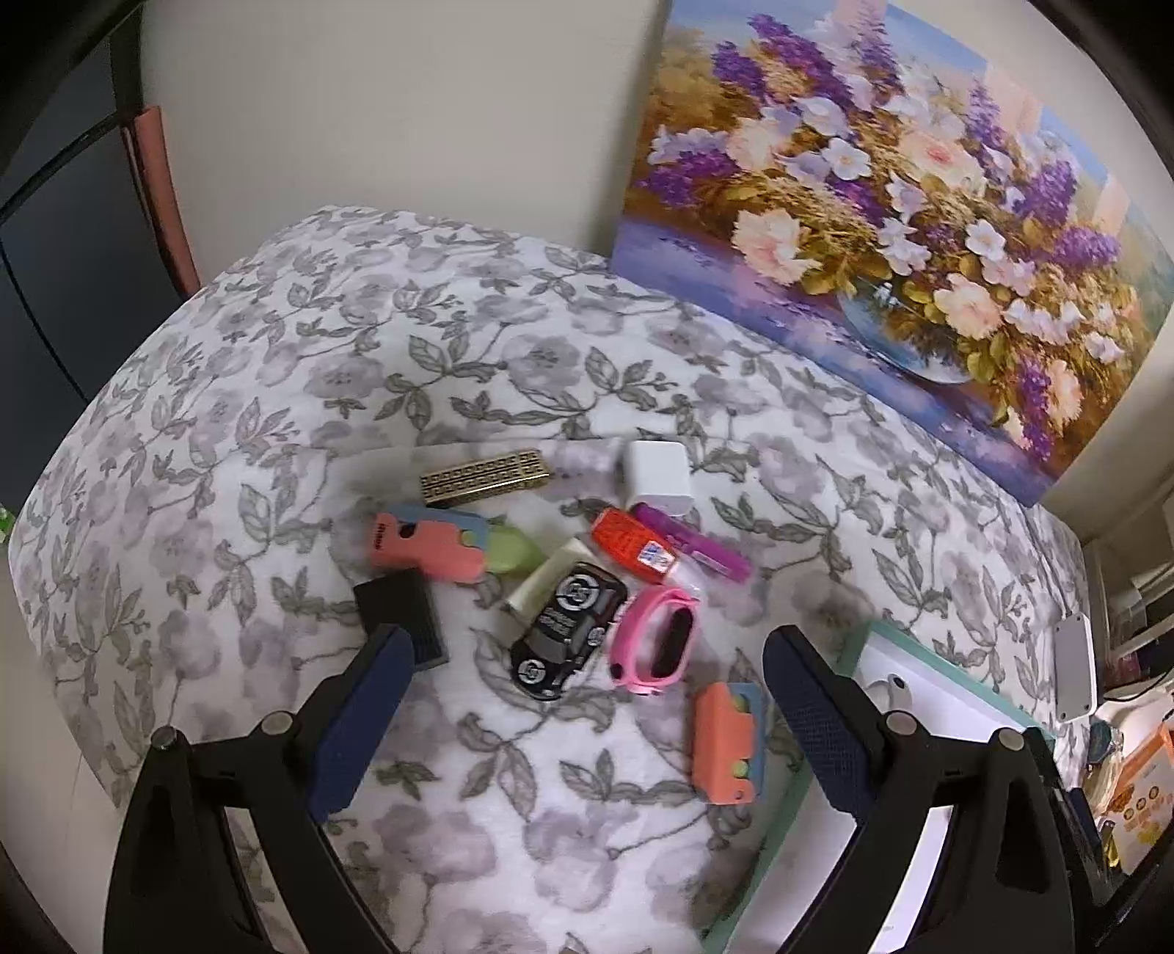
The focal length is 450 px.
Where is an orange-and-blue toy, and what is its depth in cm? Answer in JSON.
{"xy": [727, 710], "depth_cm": 21.5}
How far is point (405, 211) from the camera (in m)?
0.49
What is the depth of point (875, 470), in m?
0.34
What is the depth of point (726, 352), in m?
0.39
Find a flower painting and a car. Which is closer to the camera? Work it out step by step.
Flower painting: at (845, 183), depth ≈ 26.9 cm
Car: at (588, 597), depth ≈ 20.6 cm
Compare the depths: 20.6 < 26.9
Closer to the camera: car
